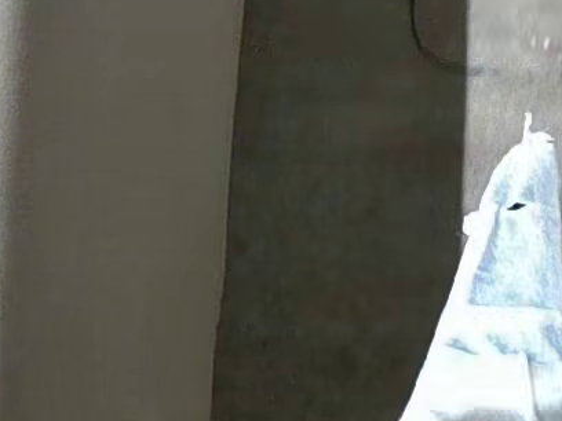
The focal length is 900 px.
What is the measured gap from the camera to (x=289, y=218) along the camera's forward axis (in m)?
0.642

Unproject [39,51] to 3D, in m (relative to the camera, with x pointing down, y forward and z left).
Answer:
(-0.041, 0.248, 0.060)

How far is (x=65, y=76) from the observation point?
0.866 feet

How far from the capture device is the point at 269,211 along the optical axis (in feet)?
2.117

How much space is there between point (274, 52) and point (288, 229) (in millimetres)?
128

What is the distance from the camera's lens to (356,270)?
0.629m

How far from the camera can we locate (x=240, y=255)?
0.648 m

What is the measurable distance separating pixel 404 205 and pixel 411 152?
0.128 ft

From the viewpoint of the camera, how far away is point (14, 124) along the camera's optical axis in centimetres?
24.0

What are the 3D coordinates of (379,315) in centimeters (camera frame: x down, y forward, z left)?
(7.4, 62.3, -7.0)

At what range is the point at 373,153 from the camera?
636mm

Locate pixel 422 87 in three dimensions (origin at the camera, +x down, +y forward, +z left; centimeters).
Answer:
(-8.9, 63.5, -10.2)

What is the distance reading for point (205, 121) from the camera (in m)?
0.431

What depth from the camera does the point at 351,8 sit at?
65.2 cm
